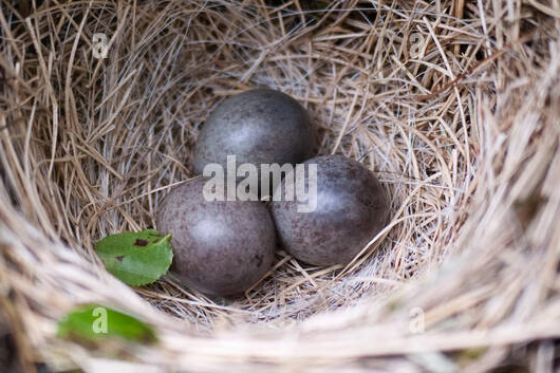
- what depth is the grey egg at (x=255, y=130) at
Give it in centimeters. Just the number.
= 17.1
